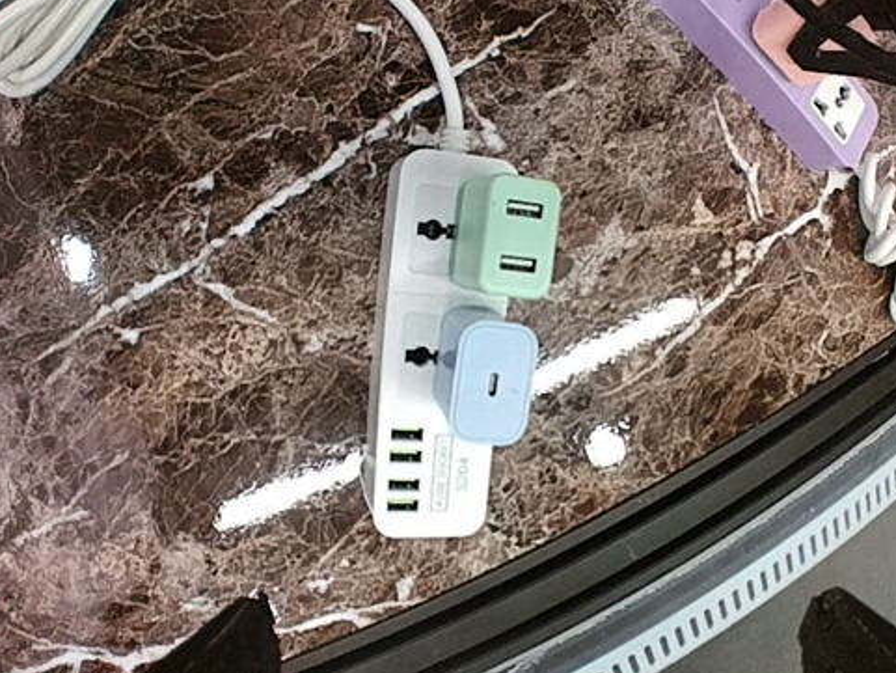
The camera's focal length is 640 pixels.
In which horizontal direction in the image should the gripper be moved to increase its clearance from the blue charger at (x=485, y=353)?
right
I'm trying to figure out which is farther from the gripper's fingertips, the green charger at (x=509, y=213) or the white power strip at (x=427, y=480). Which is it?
the white power strip
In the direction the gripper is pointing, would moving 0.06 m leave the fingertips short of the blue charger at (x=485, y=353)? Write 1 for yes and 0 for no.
1
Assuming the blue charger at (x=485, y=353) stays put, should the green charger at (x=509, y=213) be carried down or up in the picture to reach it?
down
